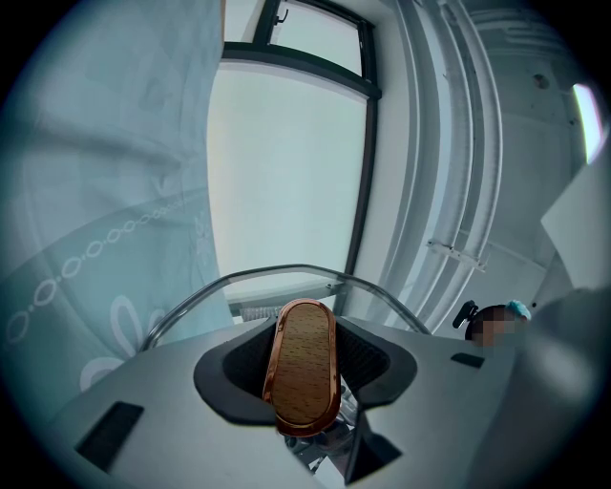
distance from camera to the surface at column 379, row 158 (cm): 92
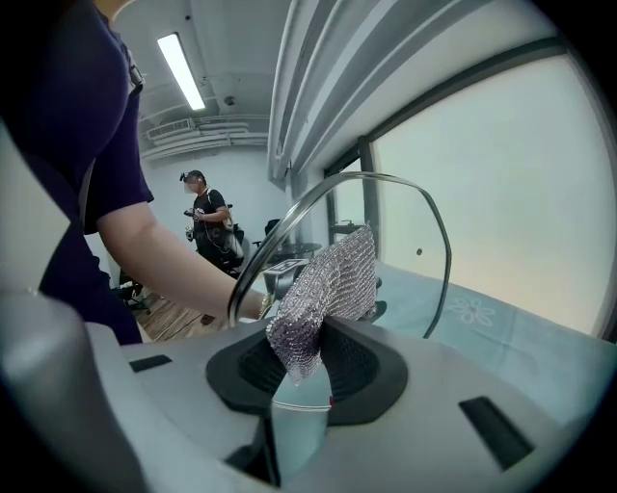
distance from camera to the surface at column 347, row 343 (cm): 7
